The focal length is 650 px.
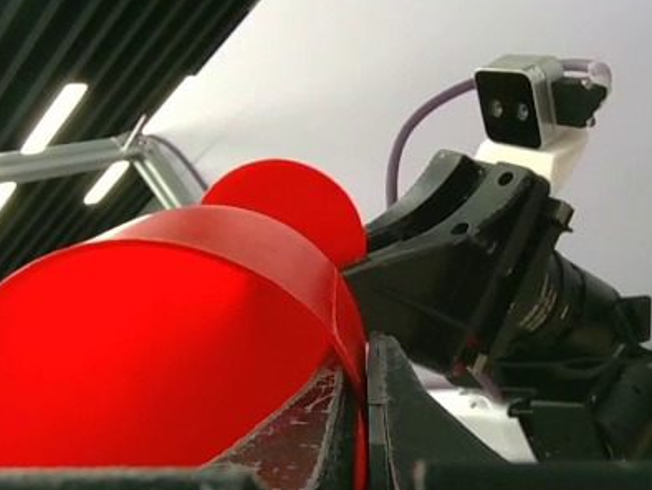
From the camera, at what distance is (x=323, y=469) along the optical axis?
0.245ft

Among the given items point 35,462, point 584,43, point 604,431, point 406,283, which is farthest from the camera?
point 584,43

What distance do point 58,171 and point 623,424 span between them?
804 mm

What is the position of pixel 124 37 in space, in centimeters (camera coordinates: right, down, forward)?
(-84.2, -87.5, 282.6)

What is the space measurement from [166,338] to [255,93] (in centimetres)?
80.3

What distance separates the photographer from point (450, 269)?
0.278 meters

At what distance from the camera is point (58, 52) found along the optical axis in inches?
104.06

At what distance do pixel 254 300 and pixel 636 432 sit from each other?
0.283 m

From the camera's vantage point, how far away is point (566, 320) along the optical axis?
32.4 centimetres

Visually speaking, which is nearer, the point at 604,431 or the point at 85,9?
the point at 604,431

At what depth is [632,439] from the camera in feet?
1.140

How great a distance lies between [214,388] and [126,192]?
4457 millimetres

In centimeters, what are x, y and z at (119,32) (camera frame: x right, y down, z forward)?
(-84.4, -87.7, 276.8)

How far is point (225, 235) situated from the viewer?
134 mm

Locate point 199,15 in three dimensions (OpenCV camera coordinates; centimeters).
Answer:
(-57.0, -104.2, 302.3)

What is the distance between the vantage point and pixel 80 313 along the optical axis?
0.494ft

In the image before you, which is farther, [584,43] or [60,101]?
[60,101]

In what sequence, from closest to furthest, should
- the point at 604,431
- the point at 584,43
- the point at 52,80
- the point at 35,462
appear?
the point at 35,462
the point at 604,431
the point at 584,43
the point at 52,80

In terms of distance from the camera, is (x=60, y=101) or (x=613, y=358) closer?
(x=613, y=358)

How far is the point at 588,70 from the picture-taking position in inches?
11.74

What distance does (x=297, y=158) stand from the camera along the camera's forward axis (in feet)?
3.011

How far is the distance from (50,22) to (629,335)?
2.584 meters

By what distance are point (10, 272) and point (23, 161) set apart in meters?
3.802
